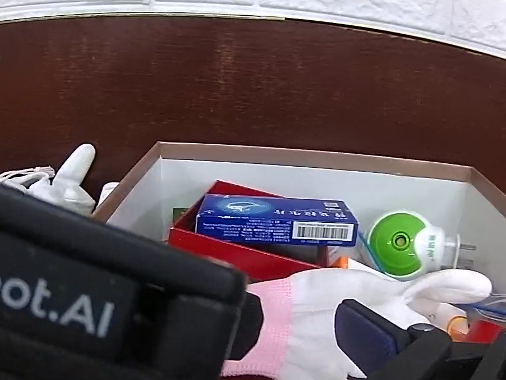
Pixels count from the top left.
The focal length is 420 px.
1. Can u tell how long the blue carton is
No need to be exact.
About 11 centimeters.
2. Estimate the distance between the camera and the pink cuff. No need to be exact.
It's 18 centimeters away.
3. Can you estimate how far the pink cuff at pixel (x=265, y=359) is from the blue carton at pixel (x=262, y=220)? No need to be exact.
Straight line: 11 centimeters.
